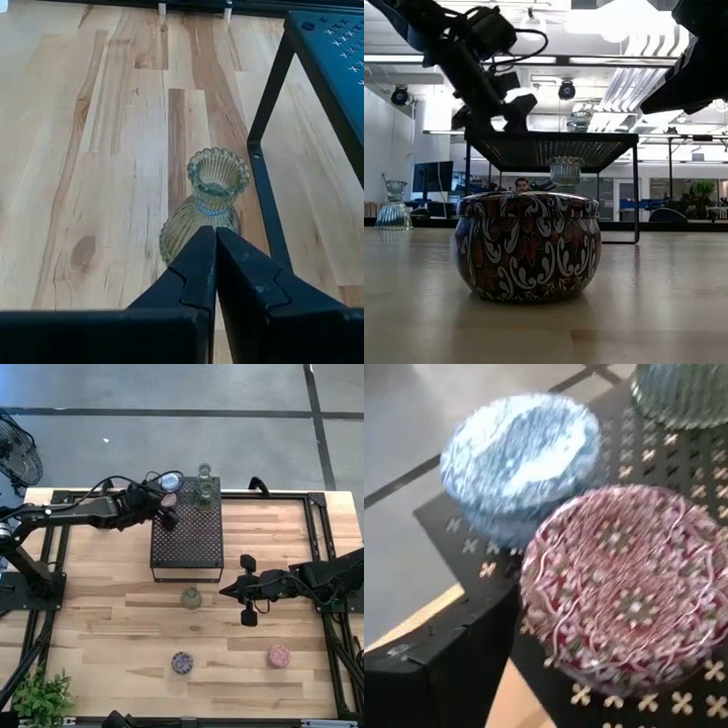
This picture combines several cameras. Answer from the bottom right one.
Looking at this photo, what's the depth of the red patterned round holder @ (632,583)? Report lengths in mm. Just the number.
89
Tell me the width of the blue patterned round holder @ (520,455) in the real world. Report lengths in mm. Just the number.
58
